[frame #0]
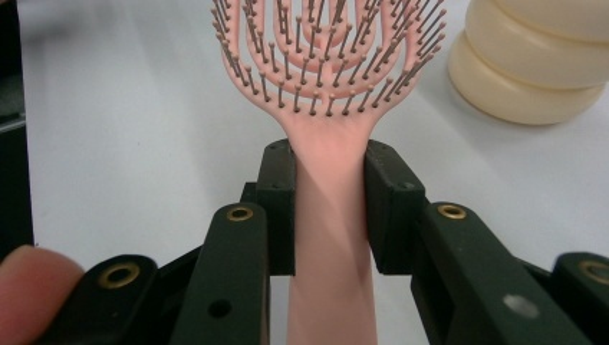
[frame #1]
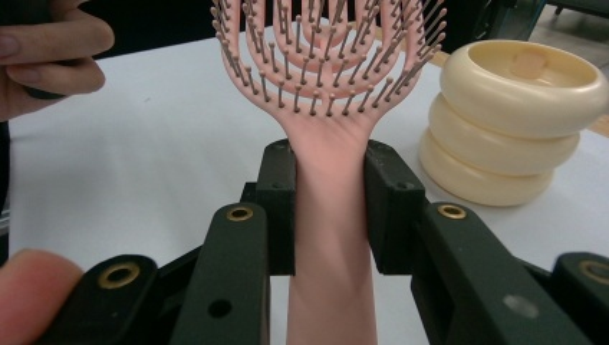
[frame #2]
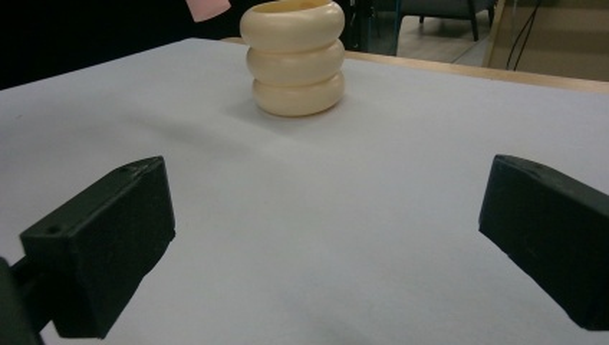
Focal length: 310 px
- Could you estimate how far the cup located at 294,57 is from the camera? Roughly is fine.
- 11 in
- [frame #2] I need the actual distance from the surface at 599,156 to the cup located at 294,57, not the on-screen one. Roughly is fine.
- 10 in
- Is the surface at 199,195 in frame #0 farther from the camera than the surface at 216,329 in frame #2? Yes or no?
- yes
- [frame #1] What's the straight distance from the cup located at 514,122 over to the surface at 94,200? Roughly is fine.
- 12 in
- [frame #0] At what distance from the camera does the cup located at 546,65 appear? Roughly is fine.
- 7 in
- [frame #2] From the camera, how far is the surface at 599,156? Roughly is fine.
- 9 in
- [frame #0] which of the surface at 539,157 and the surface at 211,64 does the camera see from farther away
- the surface at 211,64
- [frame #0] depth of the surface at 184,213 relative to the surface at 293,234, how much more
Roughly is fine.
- 4 in
